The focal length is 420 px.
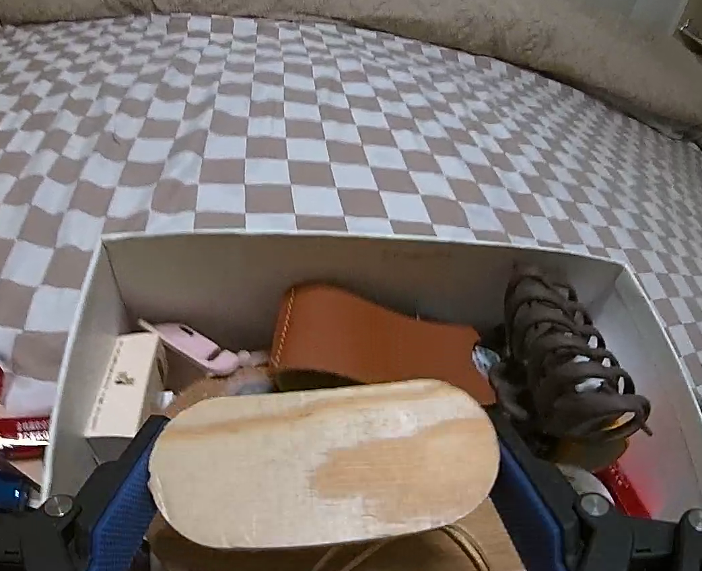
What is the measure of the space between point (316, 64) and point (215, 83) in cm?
15.9

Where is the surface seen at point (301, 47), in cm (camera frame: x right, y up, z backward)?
(-7.1, 37.4, -57.1)

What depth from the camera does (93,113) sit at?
362 millimetres

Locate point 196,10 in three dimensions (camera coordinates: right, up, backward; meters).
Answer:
(-0.272, 0.514, -0.603)

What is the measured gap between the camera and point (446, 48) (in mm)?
739

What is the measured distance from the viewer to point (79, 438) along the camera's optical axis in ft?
0.332

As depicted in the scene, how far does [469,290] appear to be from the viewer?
19.1 centimetres

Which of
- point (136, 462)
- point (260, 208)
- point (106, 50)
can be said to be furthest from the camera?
point (106, 50)

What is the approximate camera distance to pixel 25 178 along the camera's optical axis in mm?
285

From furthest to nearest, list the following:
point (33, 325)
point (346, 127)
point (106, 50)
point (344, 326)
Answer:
point (106, 50) > point (346, 127) > point (33, 325) > point (344, 326)

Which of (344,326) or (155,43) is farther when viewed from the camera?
(155,43)

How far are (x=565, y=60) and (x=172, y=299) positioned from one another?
95.2 cm

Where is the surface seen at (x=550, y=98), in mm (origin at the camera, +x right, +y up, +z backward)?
(412, 383, -715)

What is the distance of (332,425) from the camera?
0.297 feet

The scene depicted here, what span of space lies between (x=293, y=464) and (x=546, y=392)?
0.111 meters

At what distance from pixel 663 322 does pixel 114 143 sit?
0.608 meters

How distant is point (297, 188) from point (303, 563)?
0.974 feet

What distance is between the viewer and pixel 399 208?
1.183 feet

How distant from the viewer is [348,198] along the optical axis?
13.94 inches

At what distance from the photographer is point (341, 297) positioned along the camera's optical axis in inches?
6.90

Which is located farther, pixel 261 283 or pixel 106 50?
pixel 106 50

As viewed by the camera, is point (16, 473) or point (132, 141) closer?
point (16, 473)

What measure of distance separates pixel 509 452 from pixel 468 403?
0.053ft
